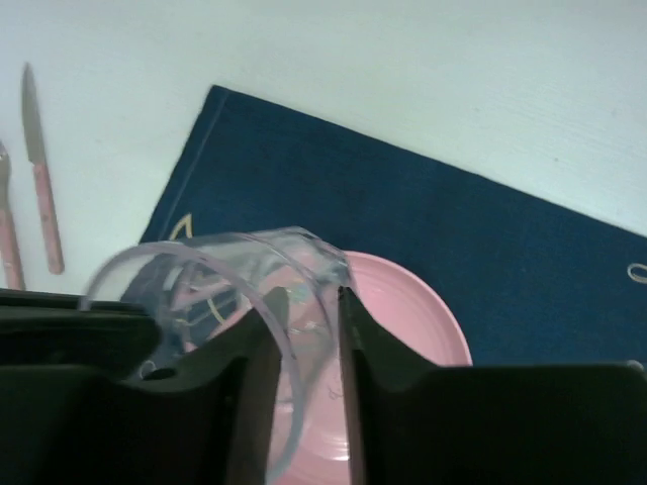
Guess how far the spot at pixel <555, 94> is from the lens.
32.7 centimeters

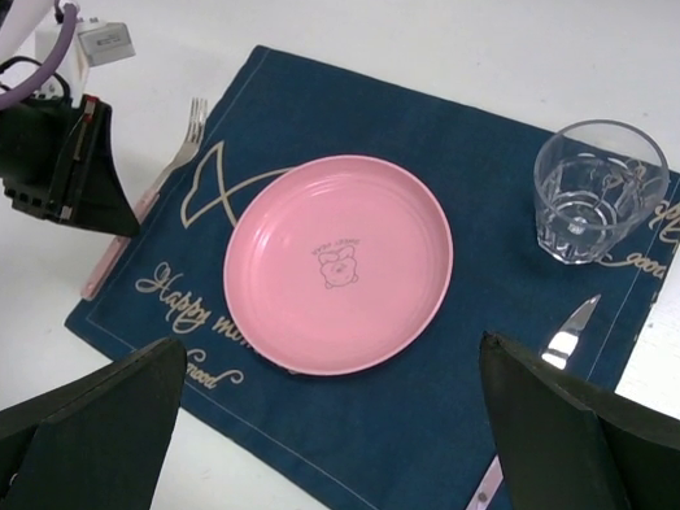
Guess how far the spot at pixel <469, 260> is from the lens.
42.9 centimeters

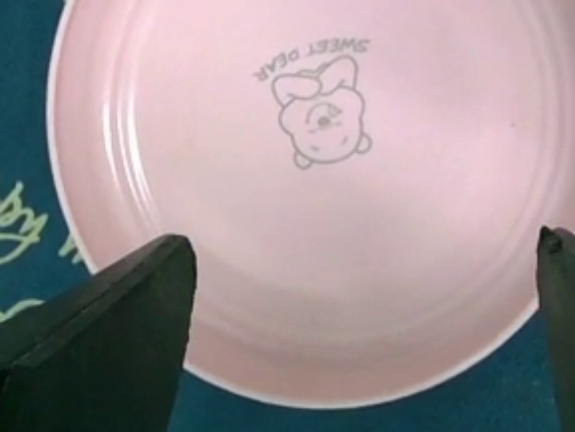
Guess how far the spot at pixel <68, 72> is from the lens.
29.8 centimeters

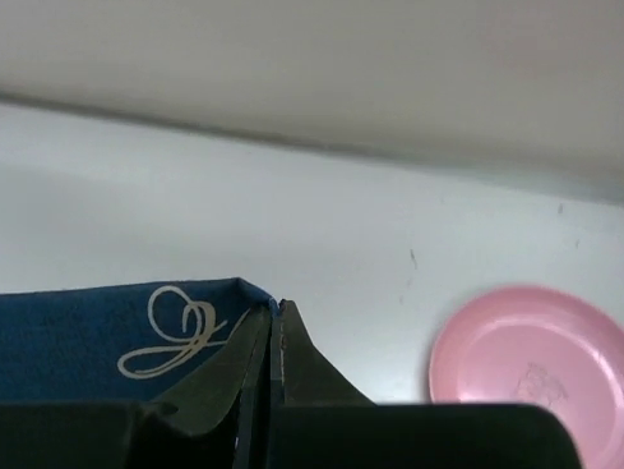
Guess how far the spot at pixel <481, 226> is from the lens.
57.8 centimeters

